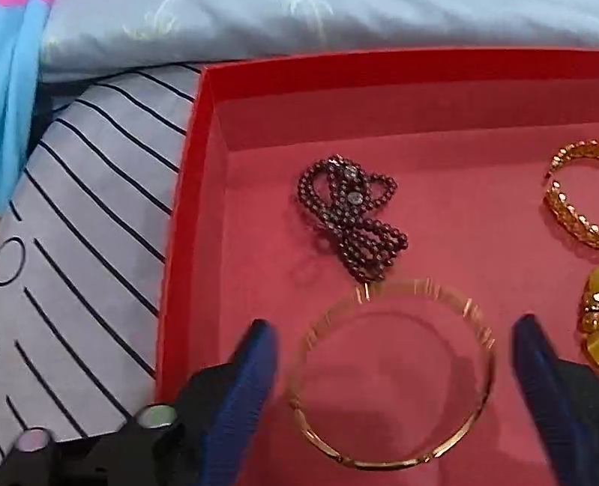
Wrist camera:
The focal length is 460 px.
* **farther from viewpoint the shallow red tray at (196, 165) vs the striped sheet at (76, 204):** striped sheet
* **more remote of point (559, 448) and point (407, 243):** point (407, 243)
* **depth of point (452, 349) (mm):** 151
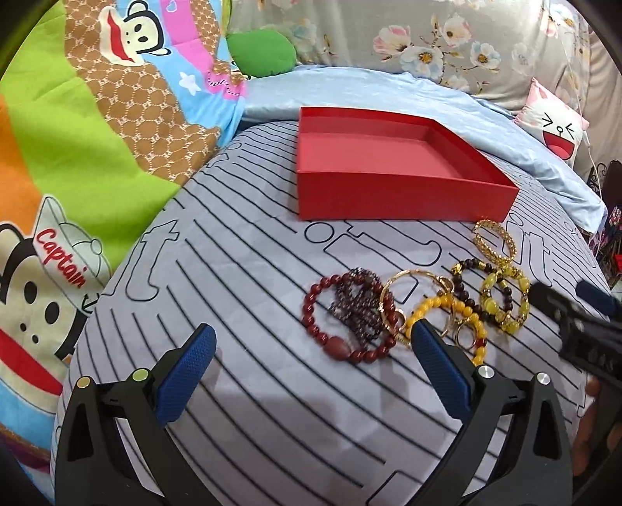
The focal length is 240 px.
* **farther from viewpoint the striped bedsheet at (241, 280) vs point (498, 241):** point (498, 241)
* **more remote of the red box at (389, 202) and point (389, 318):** red box at (389, 202)
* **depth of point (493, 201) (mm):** 186
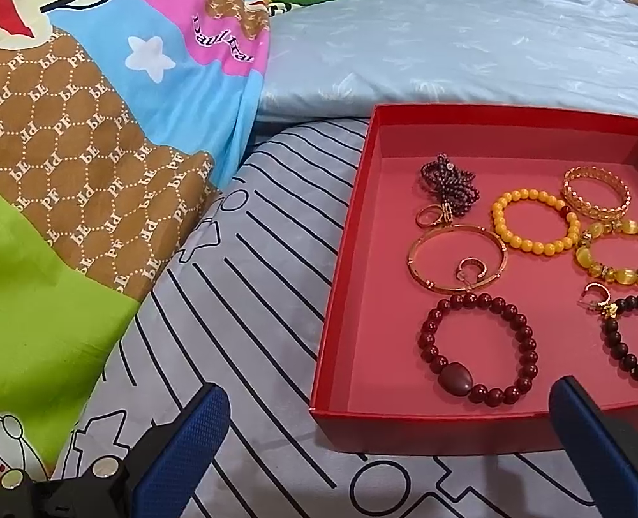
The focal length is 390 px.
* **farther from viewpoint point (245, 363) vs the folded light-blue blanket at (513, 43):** folded light-blue blanket at (513, 43)
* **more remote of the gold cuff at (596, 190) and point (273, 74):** point (273, 74)
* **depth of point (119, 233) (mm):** 291
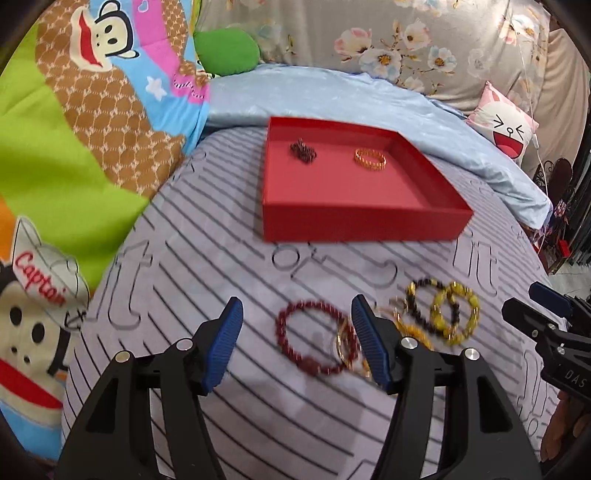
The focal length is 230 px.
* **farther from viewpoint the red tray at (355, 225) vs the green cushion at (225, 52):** green cushion
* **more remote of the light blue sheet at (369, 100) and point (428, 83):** point (428, 83)
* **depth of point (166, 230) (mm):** 213
